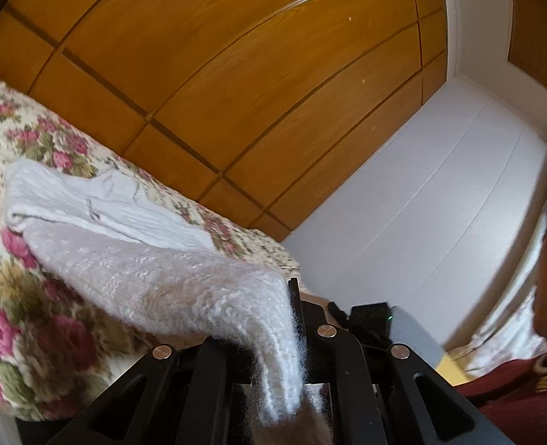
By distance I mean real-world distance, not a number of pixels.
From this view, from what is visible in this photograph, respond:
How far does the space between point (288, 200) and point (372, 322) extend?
96.4cm

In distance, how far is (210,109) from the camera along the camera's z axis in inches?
27.35

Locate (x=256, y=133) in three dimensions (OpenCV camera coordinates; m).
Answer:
(-0.068, -0.340, 0.864)

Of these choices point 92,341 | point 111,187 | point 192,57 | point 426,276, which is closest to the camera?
point 92,341

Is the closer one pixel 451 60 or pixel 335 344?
pixel 335 344

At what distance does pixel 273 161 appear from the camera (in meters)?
1.015

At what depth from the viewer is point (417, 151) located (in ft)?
4.122

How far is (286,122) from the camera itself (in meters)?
0.900

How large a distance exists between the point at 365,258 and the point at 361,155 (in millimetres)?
623

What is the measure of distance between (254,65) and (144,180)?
0.499 m

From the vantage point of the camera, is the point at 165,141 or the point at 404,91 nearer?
the point at 165,141

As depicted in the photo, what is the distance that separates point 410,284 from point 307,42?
1224 millimetres

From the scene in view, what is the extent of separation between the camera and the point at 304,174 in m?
1.184

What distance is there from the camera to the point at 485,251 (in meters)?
0.912

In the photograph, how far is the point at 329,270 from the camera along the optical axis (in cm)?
131.8

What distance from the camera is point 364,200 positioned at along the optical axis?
133.7 centimetres

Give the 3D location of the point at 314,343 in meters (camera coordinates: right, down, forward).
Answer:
(0.015, 0.046, 0.081)

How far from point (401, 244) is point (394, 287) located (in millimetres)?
240

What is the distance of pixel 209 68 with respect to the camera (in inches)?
23.22

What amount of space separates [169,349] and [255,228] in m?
1.200

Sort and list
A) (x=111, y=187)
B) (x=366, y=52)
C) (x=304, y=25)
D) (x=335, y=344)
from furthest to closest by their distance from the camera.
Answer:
(x=366, y=52), (x=304, y=25), (x=111, y=187), (x=335, y=344)

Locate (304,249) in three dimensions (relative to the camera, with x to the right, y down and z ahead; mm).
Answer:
(186, 162, 1428)

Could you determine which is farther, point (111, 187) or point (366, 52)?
point (366, 52)
